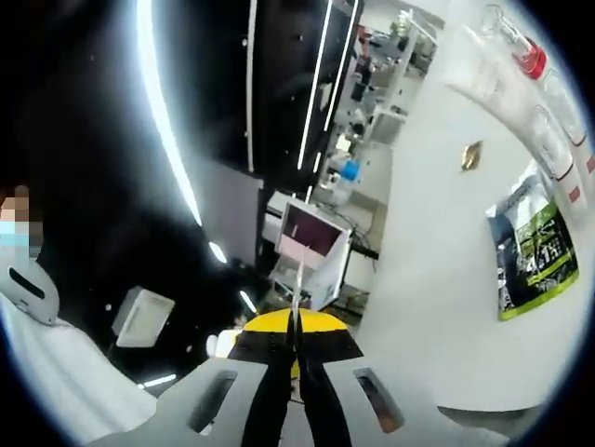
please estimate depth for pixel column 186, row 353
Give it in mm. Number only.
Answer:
3278
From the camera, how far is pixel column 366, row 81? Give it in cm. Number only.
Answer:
343.2
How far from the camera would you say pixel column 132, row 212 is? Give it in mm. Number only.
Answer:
1658
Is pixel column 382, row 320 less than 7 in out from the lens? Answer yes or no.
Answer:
no
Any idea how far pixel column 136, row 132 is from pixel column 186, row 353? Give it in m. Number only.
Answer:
4.423
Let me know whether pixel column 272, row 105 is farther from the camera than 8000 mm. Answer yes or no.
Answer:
no
